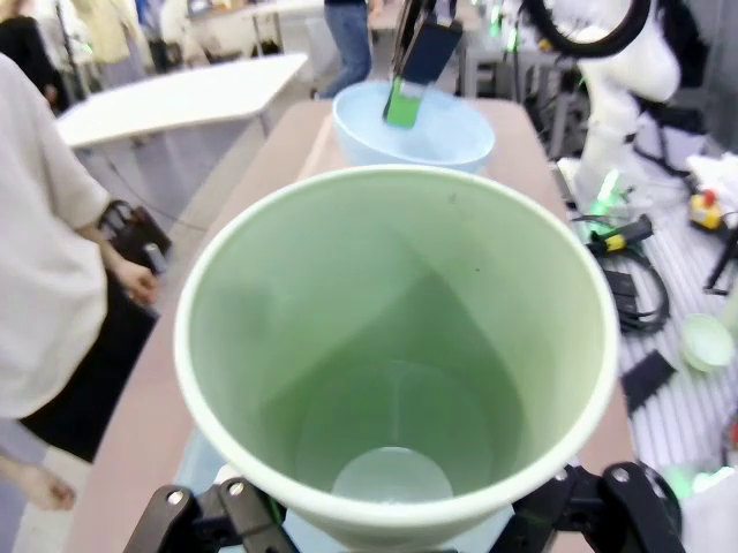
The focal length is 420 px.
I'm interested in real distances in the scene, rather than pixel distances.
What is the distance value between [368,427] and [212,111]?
1.215 m

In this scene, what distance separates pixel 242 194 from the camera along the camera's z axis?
728 mm

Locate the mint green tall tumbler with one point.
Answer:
(392,347)

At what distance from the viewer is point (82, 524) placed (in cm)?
32.3

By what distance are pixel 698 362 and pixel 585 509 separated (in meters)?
0.672

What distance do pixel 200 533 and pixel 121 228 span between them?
6.962ft

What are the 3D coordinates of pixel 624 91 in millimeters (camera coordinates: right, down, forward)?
(549, -415, 719)

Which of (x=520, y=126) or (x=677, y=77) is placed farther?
(x=520, y=126)

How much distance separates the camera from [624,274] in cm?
70.8

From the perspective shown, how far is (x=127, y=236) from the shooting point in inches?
71.05

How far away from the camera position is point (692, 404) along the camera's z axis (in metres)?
0.516

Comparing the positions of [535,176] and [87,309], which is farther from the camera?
[535,176]

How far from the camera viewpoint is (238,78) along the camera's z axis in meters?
1.330

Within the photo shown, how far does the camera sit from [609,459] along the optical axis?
14.02 inches

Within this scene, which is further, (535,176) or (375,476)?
(535,176)

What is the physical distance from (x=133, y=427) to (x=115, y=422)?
0.094 ft

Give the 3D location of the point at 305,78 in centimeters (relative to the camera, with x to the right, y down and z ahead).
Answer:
(-63.2, -201.9, 376.4)

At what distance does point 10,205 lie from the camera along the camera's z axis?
15.28 inches
